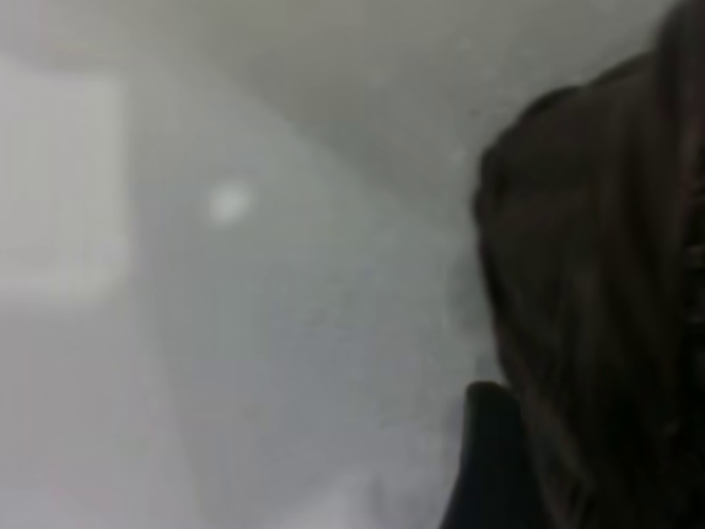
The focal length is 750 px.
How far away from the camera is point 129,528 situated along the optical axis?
0.580 ft

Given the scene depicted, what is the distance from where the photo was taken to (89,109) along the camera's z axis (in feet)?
0.526

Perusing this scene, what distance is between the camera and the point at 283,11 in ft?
0.547

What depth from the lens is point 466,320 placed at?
19.0cm

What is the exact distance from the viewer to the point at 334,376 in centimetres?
18.3

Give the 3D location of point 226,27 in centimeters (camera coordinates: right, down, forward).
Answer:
(-2.7, -5.1, 16.4)

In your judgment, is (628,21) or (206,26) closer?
(206,26)

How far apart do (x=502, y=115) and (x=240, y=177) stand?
66 mm

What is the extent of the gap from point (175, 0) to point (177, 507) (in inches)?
4.50

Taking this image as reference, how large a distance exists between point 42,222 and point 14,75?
30 millimetres

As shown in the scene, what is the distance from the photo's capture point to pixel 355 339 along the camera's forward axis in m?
0.183

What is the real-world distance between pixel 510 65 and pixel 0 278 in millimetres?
125

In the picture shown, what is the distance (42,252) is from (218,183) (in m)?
0.039

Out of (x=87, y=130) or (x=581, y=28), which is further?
(x=581, y=28)

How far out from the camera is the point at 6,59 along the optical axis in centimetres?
15.5

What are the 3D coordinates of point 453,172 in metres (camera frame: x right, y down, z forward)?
(0.025, -0.022, 0.182)

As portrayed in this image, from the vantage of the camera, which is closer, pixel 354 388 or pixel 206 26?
pixel 206 26

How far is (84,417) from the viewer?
170 mm

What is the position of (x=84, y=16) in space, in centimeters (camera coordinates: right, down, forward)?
(-5.5, -5.1, 15.7)

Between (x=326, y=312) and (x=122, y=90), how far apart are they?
0.219ft

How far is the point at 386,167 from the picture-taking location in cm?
17.8
